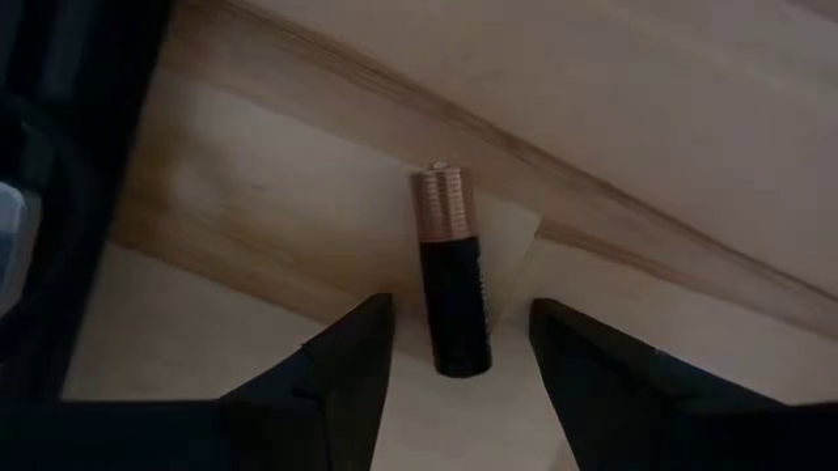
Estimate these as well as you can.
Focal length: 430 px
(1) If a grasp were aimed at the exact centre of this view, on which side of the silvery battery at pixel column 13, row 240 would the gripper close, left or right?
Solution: right
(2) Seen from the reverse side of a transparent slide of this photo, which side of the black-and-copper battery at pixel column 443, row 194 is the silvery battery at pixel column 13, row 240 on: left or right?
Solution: right
